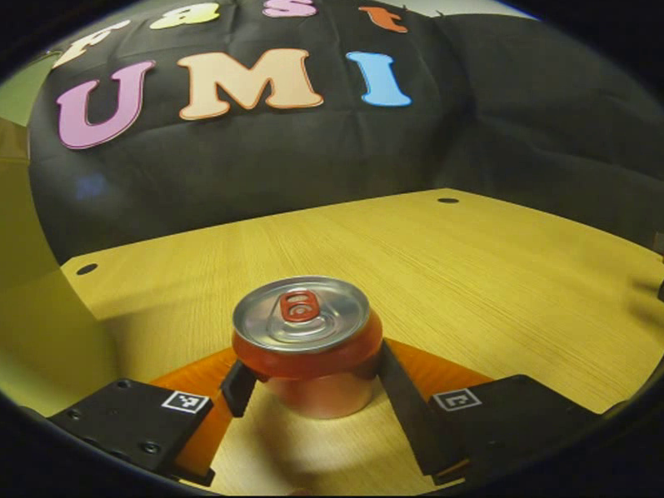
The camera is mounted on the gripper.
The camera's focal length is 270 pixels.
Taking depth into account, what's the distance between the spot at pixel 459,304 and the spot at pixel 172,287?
Approx. 35.1 cm
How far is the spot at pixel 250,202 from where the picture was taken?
Approx. 61.8 cm
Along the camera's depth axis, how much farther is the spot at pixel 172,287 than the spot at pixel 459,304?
Approx. 7.7 cm
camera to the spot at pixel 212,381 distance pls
Approx. 9.2 cm
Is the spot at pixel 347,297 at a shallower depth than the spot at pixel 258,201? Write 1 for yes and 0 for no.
1
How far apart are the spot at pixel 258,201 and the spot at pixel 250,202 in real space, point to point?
Approx. 2.1 cm
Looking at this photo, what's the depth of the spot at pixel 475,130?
Approx. 70.9 cm
